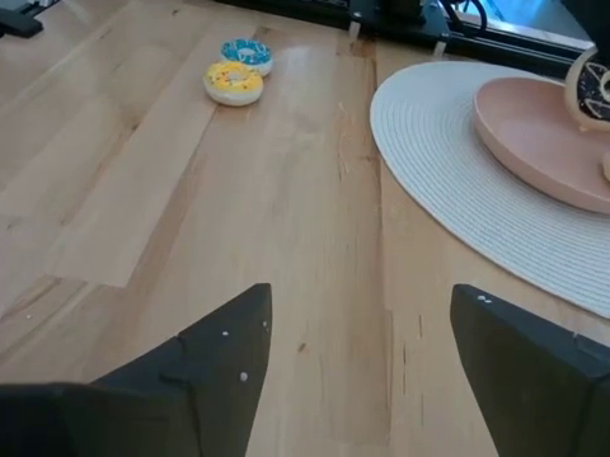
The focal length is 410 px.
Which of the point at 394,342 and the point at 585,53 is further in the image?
the point at 585,53

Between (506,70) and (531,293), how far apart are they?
347 mm

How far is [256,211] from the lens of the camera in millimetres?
270

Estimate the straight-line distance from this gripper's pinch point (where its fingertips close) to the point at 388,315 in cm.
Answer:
12.8

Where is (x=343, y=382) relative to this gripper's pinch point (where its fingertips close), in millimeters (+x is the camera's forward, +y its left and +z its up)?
(91, -2, -56)

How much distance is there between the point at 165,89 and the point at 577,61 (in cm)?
36.0

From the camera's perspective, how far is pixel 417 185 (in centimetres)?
30.9

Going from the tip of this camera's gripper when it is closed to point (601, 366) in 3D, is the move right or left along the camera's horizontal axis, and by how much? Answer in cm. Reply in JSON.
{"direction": "right", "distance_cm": 2.9}

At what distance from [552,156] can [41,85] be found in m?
0.430

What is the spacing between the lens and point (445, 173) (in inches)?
12.79

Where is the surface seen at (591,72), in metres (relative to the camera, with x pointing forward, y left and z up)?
(0.350, -0.253, 0.137)

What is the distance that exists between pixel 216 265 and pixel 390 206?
0.130 meters

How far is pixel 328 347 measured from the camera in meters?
0.211

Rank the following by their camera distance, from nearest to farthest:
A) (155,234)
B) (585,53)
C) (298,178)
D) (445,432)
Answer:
(445,432)
(155,234)
(298,178)
(585,53)

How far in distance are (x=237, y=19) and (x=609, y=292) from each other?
44.4 cm

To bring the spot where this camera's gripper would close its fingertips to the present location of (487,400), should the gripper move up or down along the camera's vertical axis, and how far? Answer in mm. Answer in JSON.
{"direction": "down", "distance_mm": 18}

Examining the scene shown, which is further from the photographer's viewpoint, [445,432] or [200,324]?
[445,432]

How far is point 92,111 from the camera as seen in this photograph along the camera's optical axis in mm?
318

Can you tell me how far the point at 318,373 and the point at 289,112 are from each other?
9.14 inches

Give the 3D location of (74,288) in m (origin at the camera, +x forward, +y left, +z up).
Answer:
(0.214, 0.116, -0.031)

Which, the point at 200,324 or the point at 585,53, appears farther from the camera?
the point at 585,53

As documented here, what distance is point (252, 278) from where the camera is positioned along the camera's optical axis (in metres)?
0.234

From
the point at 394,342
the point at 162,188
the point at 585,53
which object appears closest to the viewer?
the point at 394,342

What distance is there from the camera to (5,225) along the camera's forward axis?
23.6 cm

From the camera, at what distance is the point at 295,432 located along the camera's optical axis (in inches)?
7.12

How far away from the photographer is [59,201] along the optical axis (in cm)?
25.3

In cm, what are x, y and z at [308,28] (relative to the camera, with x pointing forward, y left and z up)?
(48.3, -0.4, 23.3)
